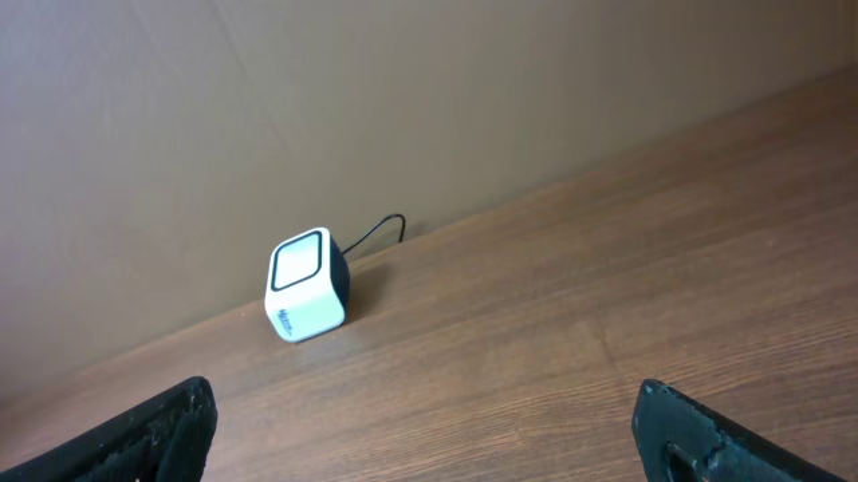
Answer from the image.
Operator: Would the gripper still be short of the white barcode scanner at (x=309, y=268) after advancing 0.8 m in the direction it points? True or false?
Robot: False.
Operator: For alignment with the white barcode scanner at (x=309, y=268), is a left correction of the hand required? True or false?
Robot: True.
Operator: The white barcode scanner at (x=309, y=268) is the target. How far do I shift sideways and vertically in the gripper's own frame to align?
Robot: 0.142 m left, then 0.177 m down.
